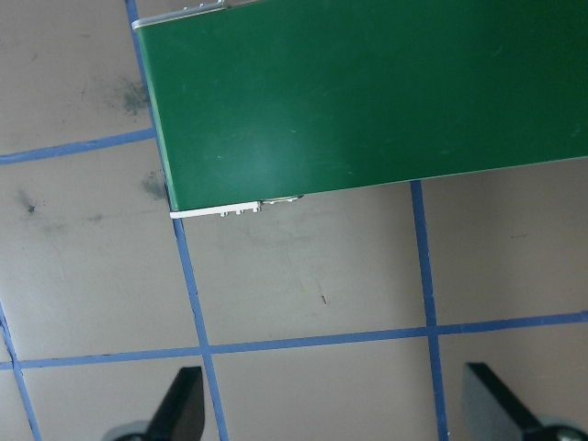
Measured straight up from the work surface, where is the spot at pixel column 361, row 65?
around 7.1 cm
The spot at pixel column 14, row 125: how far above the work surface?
around 0.0 cm
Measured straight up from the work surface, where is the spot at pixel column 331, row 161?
around 7.3 cm
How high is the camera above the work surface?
around 40.9 cm
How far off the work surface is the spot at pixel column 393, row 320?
around 0.0 cm
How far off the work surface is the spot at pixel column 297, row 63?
around 7.1 cm
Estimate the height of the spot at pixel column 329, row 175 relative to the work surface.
around 7.4 cm
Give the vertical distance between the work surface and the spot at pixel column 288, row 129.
around 7.2 cm
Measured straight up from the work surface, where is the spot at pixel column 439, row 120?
around 7.2 cm
